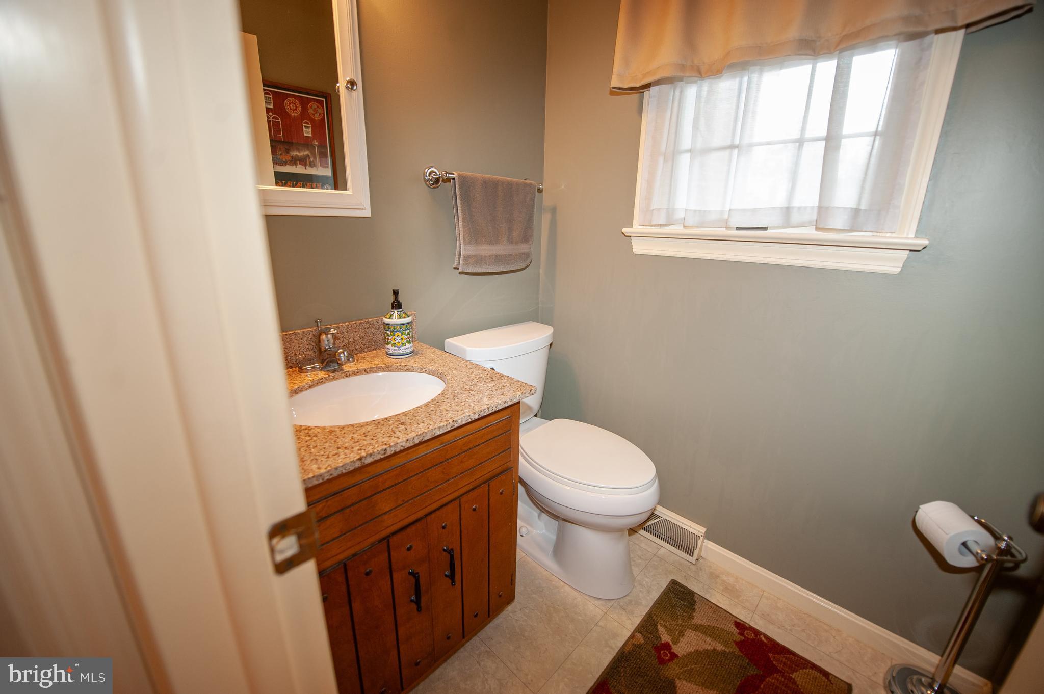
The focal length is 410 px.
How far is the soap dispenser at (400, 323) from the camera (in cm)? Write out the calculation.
Edge pixels: (397, 288), (398, 358)
Real span ~ 21.7 cm
Span in the image = sqrt((398 - 397)**2 + (358 - 288)**2) = 70 px
Distance from the camera = focal length * real span / span in the image = 410 * 21.7 / 70 = 127.1 cm
